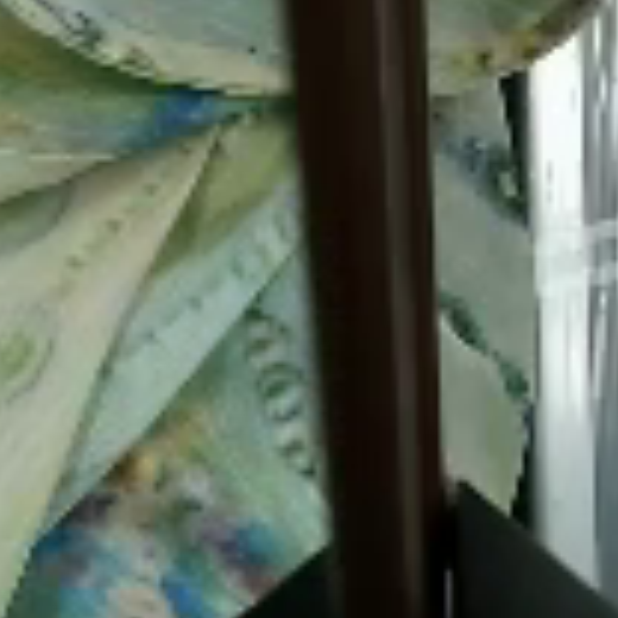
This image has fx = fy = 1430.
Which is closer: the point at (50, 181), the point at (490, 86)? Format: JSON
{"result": "point at (50, 181)"}
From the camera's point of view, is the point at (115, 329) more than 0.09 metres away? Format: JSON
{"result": true}
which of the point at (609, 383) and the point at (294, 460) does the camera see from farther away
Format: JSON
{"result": "point at (609, 383)"}
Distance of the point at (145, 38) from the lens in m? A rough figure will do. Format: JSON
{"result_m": 0.24}
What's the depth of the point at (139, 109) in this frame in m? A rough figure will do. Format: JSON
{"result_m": 0.24}
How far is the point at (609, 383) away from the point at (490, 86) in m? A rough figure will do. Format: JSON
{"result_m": 0.07}
